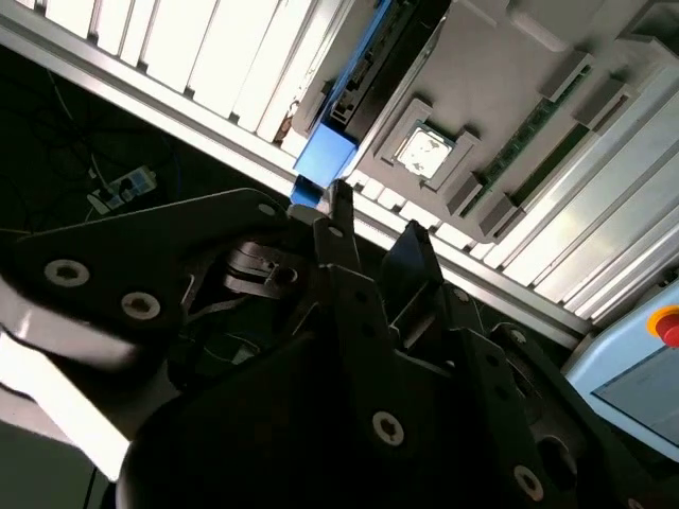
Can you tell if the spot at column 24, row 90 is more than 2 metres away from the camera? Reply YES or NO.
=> NO
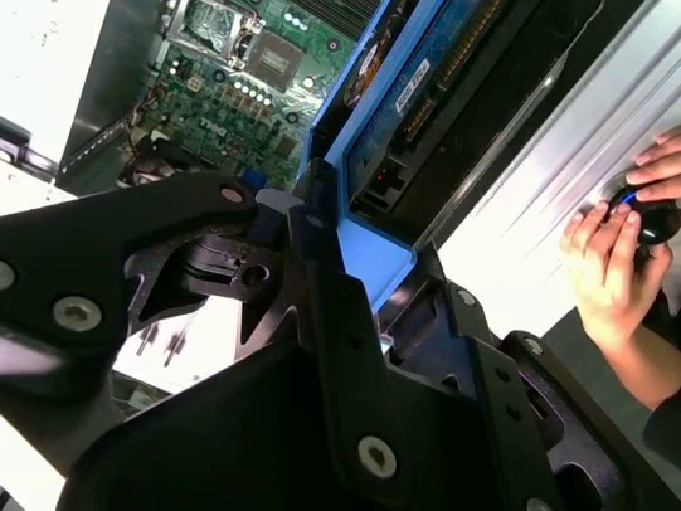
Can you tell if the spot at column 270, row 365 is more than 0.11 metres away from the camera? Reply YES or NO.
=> NO
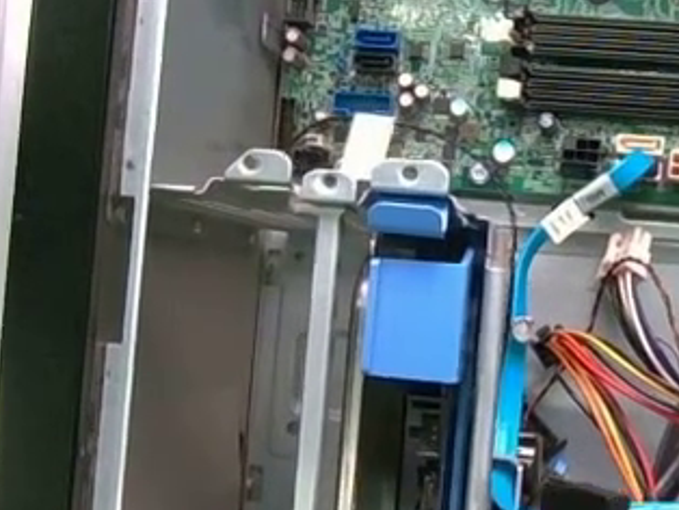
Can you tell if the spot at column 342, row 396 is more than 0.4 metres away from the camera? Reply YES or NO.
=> NO
